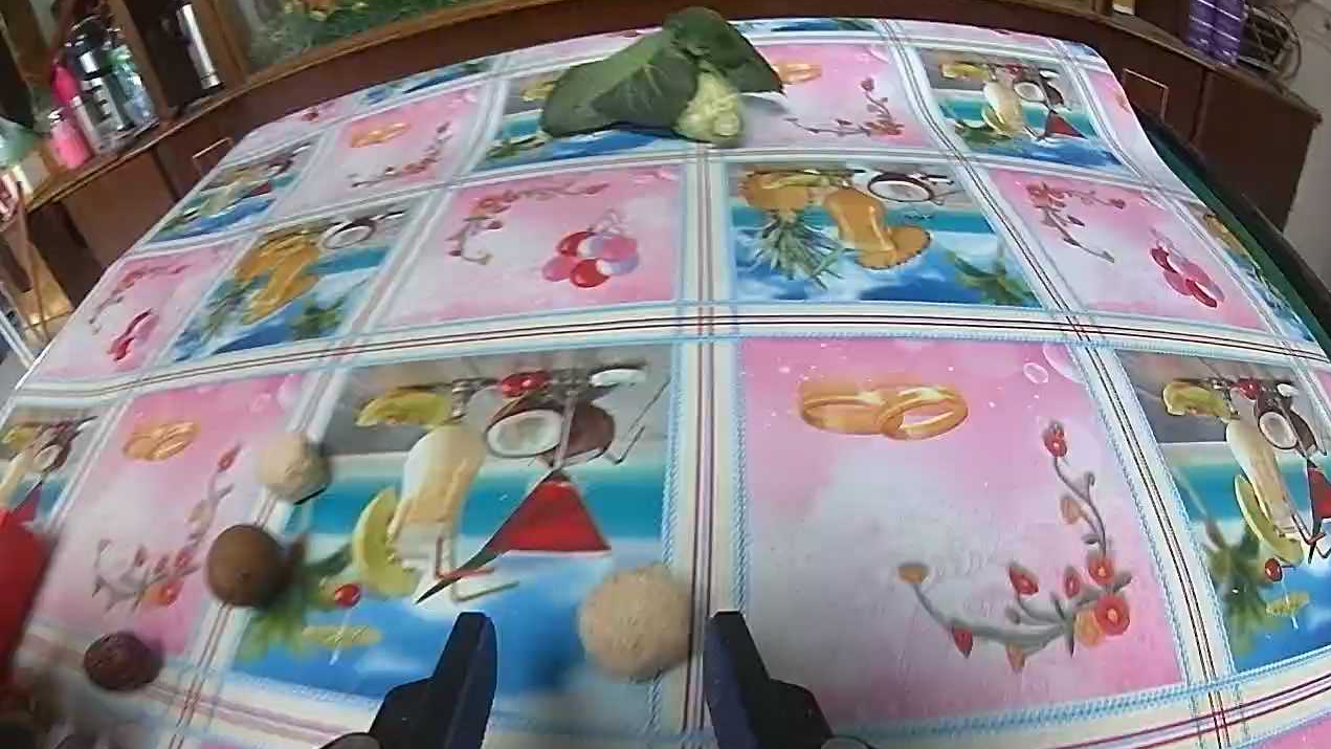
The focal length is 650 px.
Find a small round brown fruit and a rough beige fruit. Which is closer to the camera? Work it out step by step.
Small round brown fruit: pixel (245, 562), depth ~ 16.5 cm
Rough beige fruit: pixel (635, 618), depth ~ 13.6 cm
Compare the depths: 13.6 < 16.5
Answer: rough beige fruit
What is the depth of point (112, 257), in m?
1.286
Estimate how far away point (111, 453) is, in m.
0.245
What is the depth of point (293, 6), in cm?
100.3
